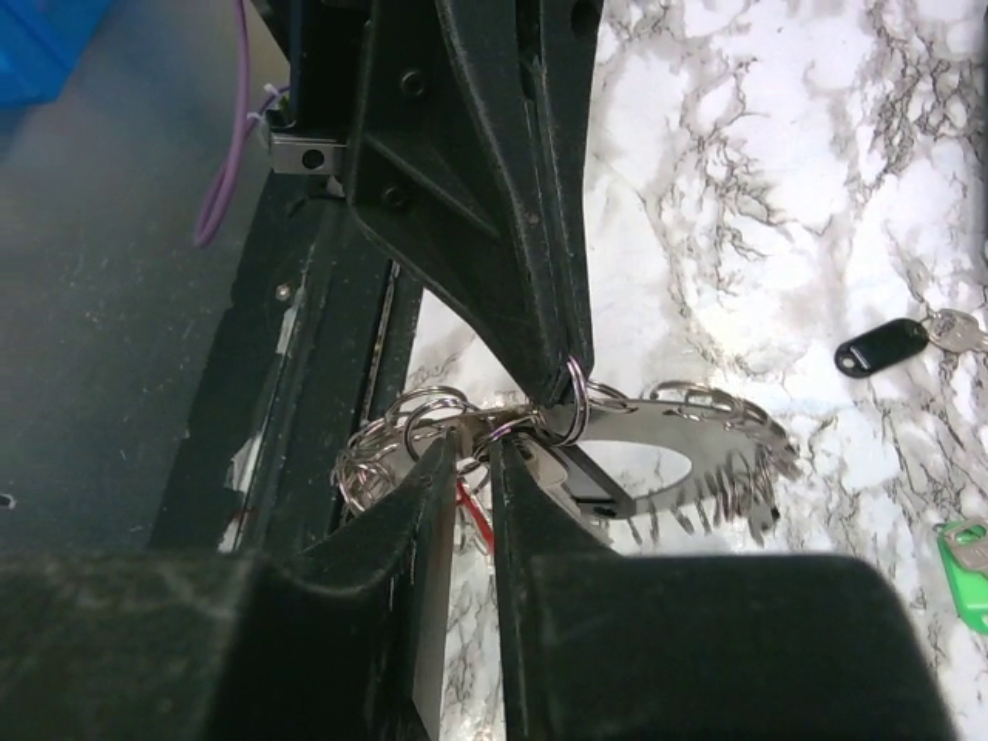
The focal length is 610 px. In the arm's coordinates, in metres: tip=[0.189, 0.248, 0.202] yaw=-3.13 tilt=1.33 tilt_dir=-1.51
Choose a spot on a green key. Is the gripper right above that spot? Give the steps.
Green key: at (959, 578)
Going straight down, the gripper lands at: (565, 568)
Error right in the picture ≈ 0.181 m
Error up in the picture ≈ -0.013 m
Picture right, in the arm's axes = (cos(yaw), sin(yaw)) = (cos(-3.13), sin(-3.13)) = (-1.000, -0.012)
Picture up, in the arm's axes = (-sin(yaw), cos(yaw)) = (0.012, -1.000)
Move = error right · picture right + error up · picture up = 0.181 · (-1.000, -0.012) + (-0.013) · (0.012, -1.000) = (-0.181, 0.011) m
New position = tip + move = (0.189, 0.248) + (-0.181, 0.011) = (0.008, 0.259) m
Length of the move = √((-0.181)² + 0.011²) = 0.181 m
Lined up (within 0.02 m)? 0.181 ≥ 0.02, so no
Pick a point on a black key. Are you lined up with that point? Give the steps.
Black key: at (897, 340)
Going straight down, the gripper lands at: (565, 568)
Error right in the picture ≈ 0.186 m
Error up in the picture ≈ 0.108 m
Picture right, in the arm's axes = (cos(yaw), sin(yaw)) = (cos(-3.13), sin(-3.13)) = (-1.000, -0.012)
Picture up, in the arm's axes = (-sin(yaw), cos(yaw)) = (0.012, -1.000)
Move = error right · picture right + error up · picture up = 0.186 · (-1.000, -0.012) + 0.108 · (0.012, -1.000) = (-0.185, -0.110) m
New position = tip + move = (0.189, 0.248) + (-0.185, -0.110) = (0.004, 0.138) m
Length of the move = √((-0.185)² + (-0.110)²) = 0.215 m
Lined up (within 0.02 m)? 0.215 ≥ 0.02, so no
